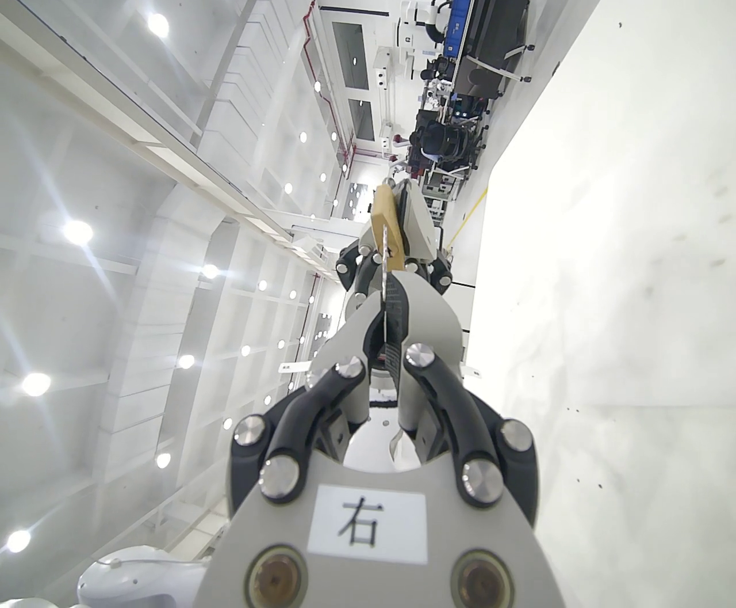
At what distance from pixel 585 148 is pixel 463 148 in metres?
4.09

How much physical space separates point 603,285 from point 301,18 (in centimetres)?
624.7

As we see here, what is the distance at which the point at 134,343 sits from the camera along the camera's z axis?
302.0 centimetres

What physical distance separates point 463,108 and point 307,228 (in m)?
3.12

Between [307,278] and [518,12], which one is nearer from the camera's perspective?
[518,12]

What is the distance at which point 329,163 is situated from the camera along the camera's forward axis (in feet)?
20.34

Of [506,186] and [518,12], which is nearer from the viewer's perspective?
[506,186]

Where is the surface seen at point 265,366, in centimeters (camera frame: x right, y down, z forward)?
(-208.1, 152.5, 555.3)

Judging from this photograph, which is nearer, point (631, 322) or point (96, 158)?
point (631, 322)

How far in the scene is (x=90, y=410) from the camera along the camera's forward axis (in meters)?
2.71

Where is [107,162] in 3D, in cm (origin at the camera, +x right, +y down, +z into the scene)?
(-268.5, -132.6, 262.4)

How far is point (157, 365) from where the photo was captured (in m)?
3.32

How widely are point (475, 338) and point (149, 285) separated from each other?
3777 mm

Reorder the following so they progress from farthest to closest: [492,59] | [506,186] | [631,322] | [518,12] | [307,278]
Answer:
1. [307,278]
2. [492,59]
3. [518,12]
4. [506,186]
5. [631,322]

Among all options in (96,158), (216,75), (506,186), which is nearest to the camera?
(506,186)

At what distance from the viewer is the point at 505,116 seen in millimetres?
2799

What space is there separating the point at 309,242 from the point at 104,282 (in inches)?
121.39

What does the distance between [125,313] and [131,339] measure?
320mm

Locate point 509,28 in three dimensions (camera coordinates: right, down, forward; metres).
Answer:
(1.107, -2.059, 2.012)

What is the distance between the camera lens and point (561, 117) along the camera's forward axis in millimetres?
336

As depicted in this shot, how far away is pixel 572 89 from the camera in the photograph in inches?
12.39

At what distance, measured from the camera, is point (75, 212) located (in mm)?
2460

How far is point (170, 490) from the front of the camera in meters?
3.62
